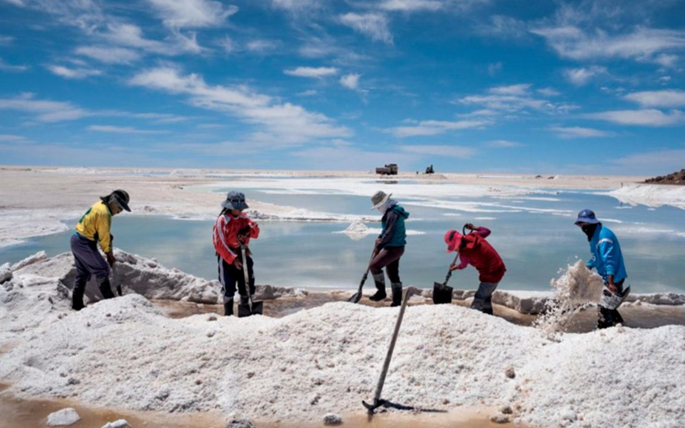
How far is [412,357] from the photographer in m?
3.89

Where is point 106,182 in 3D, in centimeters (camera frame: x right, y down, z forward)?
(-1498, -199, 3515)

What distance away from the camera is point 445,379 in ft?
12.2

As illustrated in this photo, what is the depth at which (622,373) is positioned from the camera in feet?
11.5

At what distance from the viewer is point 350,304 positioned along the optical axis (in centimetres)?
462

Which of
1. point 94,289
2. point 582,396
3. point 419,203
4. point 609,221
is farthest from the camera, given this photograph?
point 419,203

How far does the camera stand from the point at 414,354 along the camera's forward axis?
3.91 meters

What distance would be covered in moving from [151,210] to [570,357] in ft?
50.4

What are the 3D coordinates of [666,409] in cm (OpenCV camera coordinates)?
(192, 116, 327)

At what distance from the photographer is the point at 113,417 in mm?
3408

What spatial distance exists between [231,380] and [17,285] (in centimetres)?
374

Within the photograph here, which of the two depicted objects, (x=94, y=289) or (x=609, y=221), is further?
(x=609, y=221)

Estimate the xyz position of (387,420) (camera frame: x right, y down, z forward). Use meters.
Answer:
(0.27, 1.25, 3.35)

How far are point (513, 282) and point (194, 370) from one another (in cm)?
518

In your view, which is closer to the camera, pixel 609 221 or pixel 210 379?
pixel 210 379

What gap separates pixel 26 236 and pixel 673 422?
1192cm

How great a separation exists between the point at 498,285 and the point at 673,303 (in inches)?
80.9

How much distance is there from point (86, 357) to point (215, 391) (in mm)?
1148

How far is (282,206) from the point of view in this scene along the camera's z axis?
19.3m

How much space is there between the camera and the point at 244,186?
35961mm

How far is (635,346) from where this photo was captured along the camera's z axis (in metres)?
3.69

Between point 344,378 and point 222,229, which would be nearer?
point 344,378

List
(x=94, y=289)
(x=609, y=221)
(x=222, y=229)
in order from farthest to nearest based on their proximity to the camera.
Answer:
(x=609, y=221)
(x=94, y=289)
(x=222, y=229)
